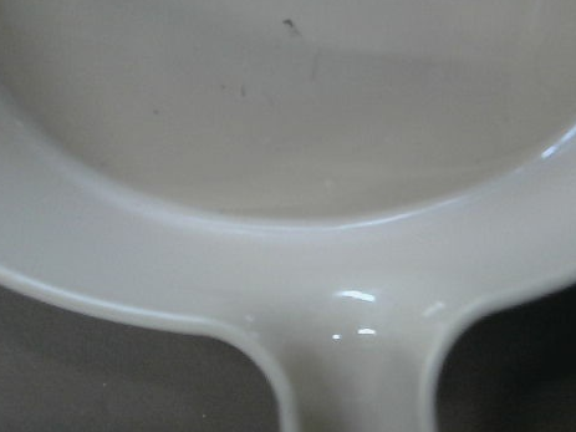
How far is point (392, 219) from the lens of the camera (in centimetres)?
16.1

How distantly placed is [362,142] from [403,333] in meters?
0.06

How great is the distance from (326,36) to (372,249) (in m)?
0.06

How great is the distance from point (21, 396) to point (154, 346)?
43 millimetres

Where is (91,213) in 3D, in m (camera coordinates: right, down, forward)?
(-0.053, -0.001, 0.159)

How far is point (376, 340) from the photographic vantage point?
0.14 metres

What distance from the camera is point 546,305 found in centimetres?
16.6

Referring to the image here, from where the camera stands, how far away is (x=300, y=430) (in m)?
0.15

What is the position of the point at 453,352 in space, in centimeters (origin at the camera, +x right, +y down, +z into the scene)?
(4.9, 4.1, 16.8)

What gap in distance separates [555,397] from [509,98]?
89 millimetres

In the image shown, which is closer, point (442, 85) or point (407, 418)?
point (407, 418)

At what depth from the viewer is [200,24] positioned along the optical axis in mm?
165

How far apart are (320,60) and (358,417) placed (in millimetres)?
97

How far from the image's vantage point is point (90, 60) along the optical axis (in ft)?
0.54

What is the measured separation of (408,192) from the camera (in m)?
0.16

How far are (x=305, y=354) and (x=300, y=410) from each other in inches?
0.60

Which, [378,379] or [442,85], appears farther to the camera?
[442,85]

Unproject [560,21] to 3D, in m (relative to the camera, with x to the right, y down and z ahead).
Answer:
(0.076, -0.054, 0.160)

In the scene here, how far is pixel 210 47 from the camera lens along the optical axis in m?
0.17

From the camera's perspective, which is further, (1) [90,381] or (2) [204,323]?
(1) [90,381]

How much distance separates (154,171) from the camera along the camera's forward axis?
16.5 cm
